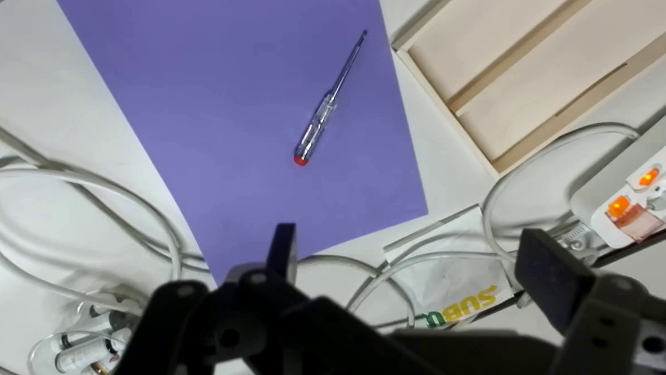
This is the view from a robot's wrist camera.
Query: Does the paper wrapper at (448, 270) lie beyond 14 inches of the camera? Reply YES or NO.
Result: YES.
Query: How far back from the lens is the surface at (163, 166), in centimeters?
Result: Estimated at 42.2 centimeters.
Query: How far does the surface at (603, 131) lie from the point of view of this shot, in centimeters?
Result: I'd estimate 44.7 centimeters.
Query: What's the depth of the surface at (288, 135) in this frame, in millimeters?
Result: It's 420 millimeters away.
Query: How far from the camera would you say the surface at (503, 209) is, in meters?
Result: Approximately 0.490 meters.
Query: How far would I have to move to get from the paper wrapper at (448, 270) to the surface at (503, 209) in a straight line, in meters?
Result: Best guess: 0.098 meters.
